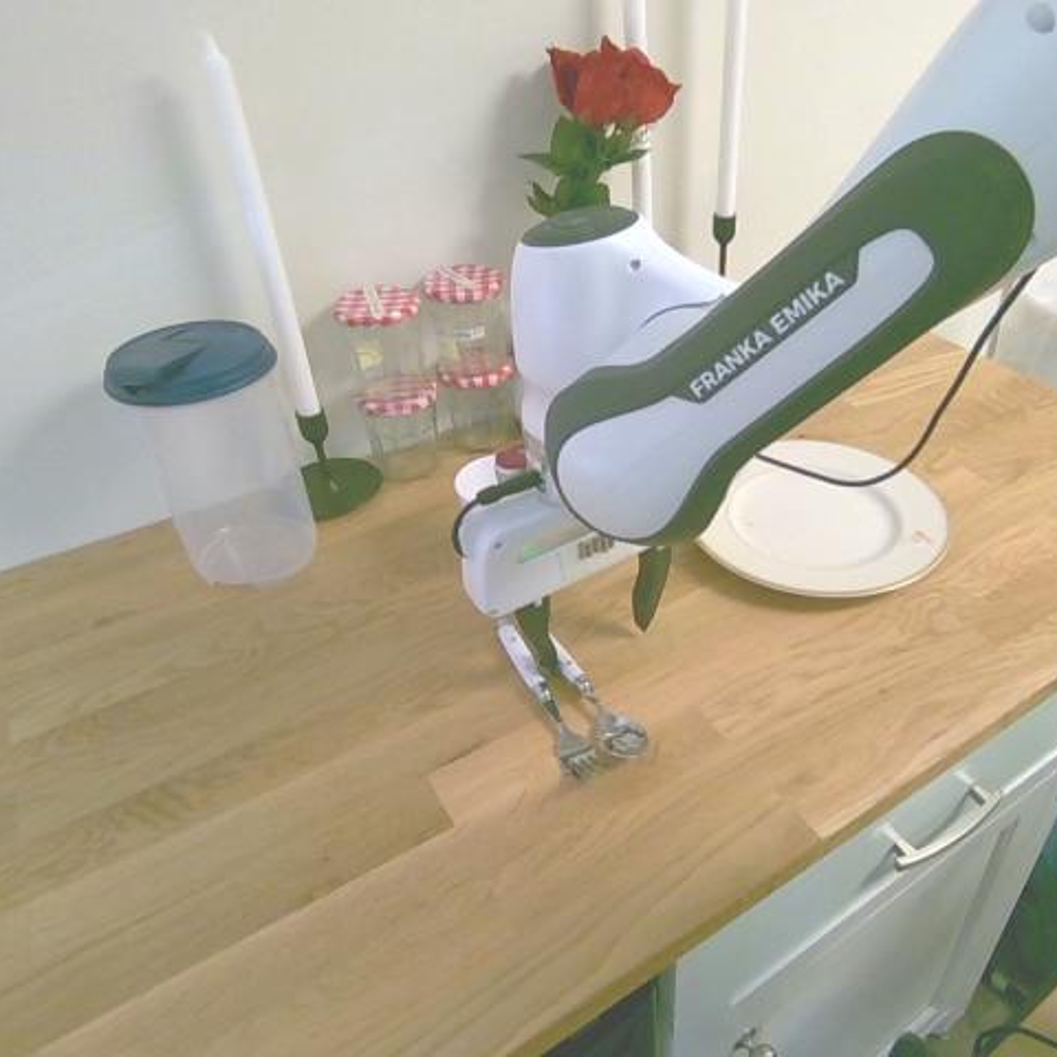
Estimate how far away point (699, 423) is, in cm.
38.5
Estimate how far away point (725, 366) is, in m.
0.37
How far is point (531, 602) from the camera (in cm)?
61.8
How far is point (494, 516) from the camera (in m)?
0.56
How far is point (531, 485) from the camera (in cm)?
56.7
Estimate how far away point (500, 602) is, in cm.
58.9
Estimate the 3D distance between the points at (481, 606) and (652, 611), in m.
0.17
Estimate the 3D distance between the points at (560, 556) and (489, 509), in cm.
6.6
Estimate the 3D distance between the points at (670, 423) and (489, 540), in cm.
20.5
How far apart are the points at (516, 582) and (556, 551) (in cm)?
3.4
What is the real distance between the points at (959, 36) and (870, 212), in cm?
8.0
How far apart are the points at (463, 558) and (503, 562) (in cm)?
3.1
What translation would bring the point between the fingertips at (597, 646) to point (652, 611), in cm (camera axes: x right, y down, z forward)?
4.5, -2.9, -0.1
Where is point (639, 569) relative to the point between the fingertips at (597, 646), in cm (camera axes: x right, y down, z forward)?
3.4, -6.4, -2.6
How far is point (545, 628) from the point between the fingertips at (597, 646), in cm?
7.8
